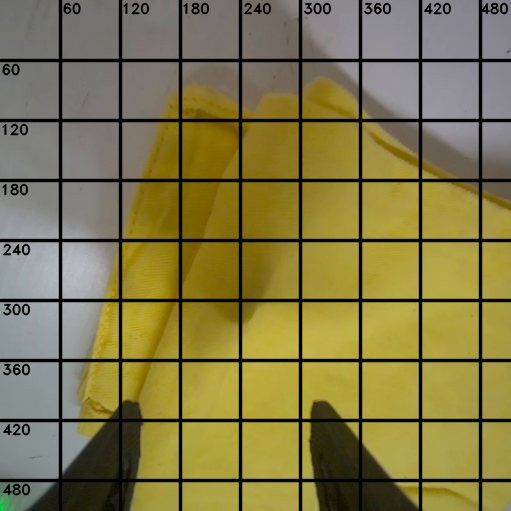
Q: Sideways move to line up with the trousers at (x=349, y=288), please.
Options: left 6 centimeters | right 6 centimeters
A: right 6 centimeters
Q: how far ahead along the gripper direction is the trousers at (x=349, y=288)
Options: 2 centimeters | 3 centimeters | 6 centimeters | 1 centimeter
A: 6 centimeters
